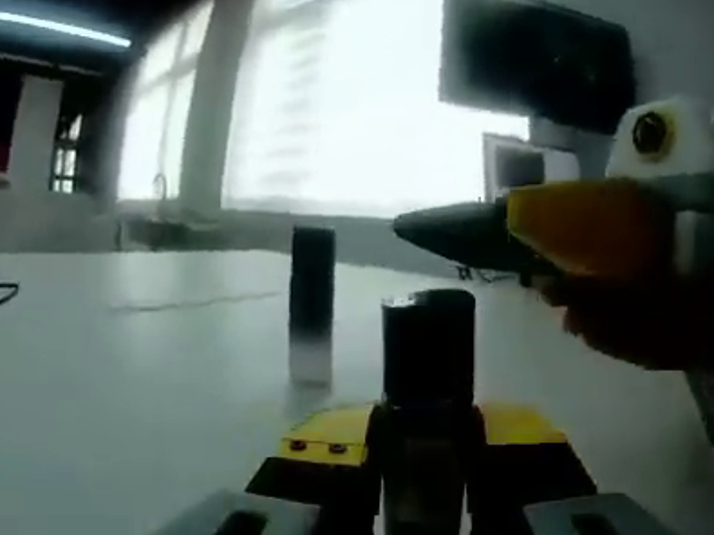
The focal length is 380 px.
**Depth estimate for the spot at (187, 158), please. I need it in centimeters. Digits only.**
252.0

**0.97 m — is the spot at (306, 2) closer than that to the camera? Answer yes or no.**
no

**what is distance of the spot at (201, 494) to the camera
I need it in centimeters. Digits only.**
14.8

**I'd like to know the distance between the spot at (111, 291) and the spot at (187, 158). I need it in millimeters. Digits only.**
2327

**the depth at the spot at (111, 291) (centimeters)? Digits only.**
51.6

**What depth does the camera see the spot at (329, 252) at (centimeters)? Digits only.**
28.5

